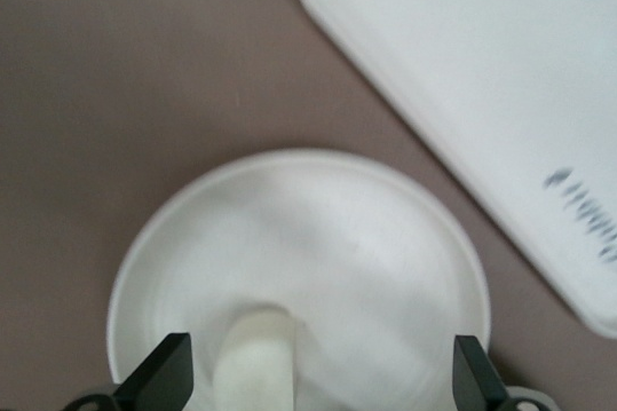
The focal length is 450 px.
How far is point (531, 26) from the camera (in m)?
0.234
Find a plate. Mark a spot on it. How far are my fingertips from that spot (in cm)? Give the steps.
Where the fingertips would meet: pixel (322, 361), depth ≈ 16.4 cm
Plate: pixel (327, 237), depth ≈ 24.0 cm
Ahead = object depth - fingertip depth = 24.0 - 16.4 = 7.6 cm
Right of the fingertips ≈ -0.2 cm
Down from the fingertips ≈ -3.9 cm
Distance = √(ahead² + right² + down²) = √(7.6² + (-0.2)² + (-3.9)²) = 8.5 cm
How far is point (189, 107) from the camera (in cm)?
22.2
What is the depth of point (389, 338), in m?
0.256
